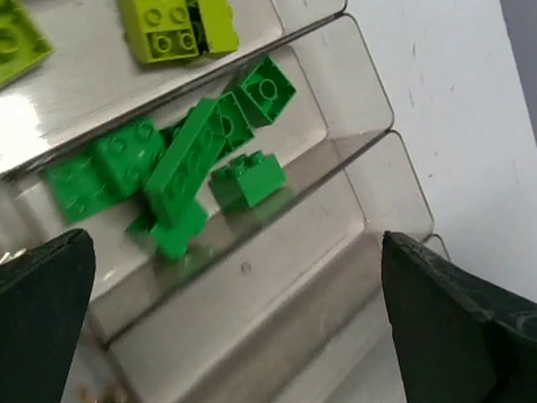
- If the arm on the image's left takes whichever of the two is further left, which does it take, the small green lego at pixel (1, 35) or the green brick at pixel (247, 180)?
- The small green lego
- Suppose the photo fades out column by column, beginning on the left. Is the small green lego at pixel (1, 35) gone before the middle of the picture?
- Yes
